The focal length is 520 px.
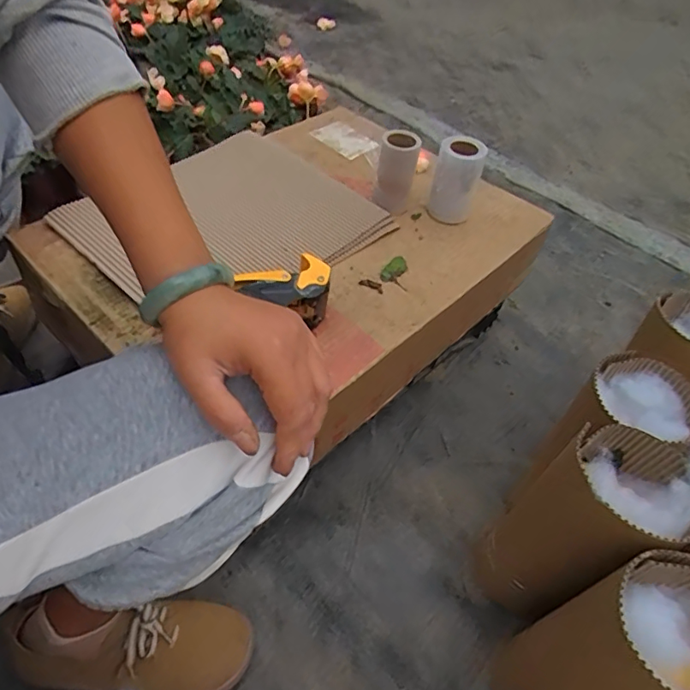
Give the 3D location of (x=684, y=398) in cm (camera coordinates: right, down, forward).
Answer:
(31.5, 5.0, 47.8)

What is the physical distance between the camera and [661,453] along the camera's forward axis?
0.436 m

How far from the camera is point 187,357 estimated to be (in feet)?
0.884

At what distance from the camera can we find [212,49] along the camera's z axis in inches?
48.45

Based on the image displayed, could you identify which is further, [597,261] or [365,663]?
[597,261]

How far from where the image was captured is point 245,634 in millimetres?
546

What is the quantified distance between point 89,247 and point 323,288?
293 mm

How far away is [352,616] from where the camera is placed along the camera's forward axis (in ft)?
1.958

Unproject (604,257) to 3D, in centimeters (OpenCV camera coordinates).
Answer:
(56.6, -19.1, 112.3)

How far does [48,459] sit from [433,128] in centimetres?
134.2

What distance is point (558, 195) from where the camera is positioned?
4.222 feet

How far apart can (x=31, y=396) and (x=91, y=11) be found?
22.7cm

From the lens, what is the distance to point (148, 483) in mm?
291

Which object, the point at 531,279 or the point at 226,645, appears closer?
the point at 226,645

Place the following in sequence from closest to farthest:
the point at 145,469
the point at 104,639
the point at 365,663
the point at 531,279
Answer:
1. the point at 145,469
2. the point at 104,639
3. the point at 365,663
4. the point at 531,279

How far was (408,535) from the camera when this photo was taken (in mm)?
659

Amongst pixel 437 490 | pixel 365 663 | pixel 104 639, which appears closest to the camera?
pixel 104 639

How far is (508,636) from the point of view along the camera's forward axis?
0.584 meters

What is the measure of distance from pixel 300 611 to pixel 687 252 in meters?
1.114

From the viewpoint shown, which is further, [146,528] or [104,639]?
[104,639]

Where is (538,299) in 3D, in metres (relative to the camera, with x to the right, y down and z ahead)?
(0.379, -0.089, 1.006)

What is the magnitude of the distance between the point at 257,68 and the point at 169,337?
3.758 feet

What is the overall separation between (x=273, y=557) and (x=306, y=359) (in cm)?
43.0
